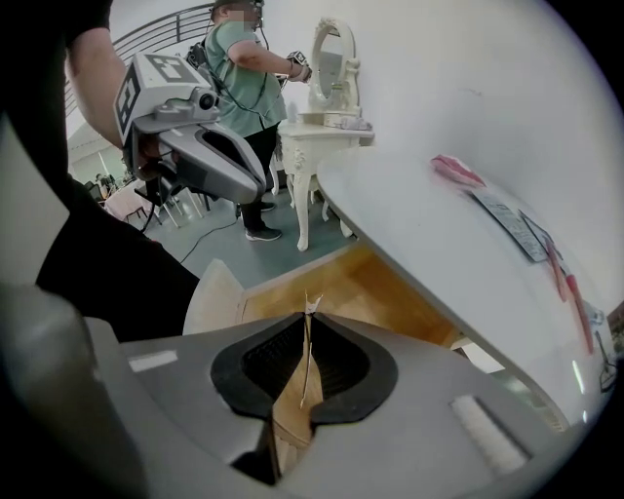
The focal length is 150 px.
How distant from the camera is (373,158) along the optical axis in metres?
0.23

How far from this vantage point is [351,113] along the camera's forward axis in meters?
0.64

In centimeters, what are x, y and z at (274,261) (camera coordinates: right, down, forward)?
(-26.8, 11.2, 104.3)

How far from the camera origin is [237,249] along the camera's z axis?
1179 millimetres

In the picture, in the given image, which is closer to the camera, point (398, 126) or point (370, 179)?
point (370, 179)

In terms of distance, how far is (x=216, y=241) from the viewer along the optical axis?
1.27 metres

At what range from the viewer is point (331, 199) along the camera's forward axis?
136mm

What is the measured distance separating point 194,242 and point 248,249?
2.321 feet

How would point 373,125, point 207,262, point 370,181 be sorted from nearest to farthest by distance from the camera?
point 370,181, point 373,125, point 207,262

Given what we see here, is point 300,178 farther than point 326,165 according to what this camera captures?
Yes

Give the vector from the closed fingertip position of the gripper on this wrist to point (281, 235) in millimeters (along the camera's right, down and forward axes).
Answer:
(-251, -146, 1132)

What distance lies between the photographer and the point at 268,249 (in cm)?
114.5

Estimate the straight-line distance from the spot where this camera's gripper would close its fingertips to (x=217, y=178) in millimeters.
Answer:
134

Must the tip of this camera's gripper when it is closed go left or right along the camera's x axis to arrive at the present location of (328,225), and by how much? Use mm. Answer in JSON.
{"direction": "right", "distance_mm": 151}

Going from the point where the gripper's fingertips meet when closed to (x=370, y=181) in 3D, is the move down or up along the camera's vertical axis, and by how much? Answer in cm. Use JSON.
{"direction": "up", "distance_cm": 13.1}

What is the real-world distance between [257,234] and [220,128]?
1.11 meters

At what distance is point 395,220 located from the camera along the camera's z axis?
0.11 meters

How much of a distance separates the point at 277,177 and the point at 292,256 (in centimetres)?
116.5

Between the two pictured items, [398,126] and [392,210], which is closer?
[392,210]

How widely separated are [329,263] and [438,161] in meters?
0.28

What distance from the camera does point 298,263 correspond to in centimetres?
100.5

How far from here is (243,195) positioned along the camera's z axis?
0.12 m

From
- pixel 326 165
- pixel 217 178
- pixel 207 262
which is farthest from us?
pixel 207 262

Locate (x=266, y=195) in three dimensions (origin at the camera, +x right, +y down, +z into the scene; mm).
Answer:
(-583, -662, 1815)

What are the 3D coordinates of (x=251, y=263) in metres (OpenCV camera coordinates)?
(-0.452, 0.131, 1.050)

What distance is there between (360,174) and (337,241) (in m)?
0.96

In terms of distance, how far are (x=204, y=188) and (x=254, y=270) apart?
0.97 m
